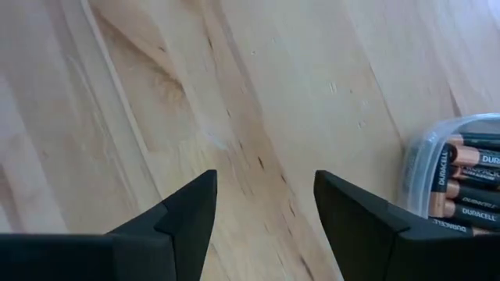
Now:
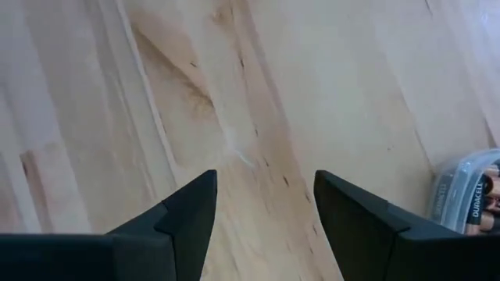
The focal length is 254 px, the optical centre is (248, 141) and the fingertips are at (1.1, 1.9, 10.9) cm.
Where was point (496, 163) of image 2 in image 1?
[459, 132]
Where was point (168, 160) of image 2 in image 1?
[140, 148]
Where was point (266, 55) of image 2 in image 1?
[233, 35]
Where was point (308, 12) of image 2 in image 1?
out of view
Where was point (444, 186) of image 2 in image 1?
[413, 158]
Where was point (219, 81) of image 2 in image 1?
[188, 65]
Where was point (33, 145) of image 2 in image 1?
out of view
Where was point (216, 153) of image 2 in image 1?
[189, 138]
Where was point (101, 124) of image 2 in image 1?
[67, 113]
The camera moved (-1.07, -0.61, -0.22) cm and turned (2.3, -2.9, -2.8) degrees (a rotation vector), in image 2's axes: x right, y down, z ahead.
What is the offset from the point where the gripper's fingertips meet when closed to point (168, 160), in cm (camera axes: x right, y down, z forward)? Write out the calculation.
In image 1: (140, 148)
Lens distortion: small
Without the rotation = (140, 148) rotated by (-2.3, 2.9, 2.8) degrees = (154, 153)
Parallax in x = 154 − 168 = -14 px
Pixels from centre = 154 − 248 = -94 px
Depth = (focal length × move right − pixels from centre × move ahead) / parallax = (254 × (-1.07) − (-94) × (-0.22)) / (-14) = (-271.78 − 20.68) / (-14) = -292.46 / (-14) = 20.9 cm
Right of the camera = (x − centre x) × depth / focal length = (168 − 248) × 20.9 / 254 = -6.6 cm
Down from the camera = (y − centre y) × depth / focal length = (160 − 141) × 20.9 / 254 = 1.6 cm
Offset = (right, down, depth) − fingertips = (-6.6, 1.6, 20.9) − (1.1, 1.9, 10.9) = (-7.7, -0.3, 10.0) cm
Between the fingers? no
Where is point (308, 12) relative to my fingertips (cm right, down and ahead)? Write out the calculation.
In image 1: out of view, so can't triangulate
Depth by eye ≈ 19.6 cm
Right of the camera = (x − centre x) × depth / focal length = (308 − 248) × 19.6 / 254 = 4.6 cm
Down from the camera = (y − centre y) × depth / focal length = (12 − 141) × 19.6 / 254 = -10.0 cm
Offset = (right, down, depth) − fingertips = (4.6, -10.0, 19.6) − (1.1, 1.9, 10.9) = (3.5, -11.9, 8.7) cm
Between the fingers? no
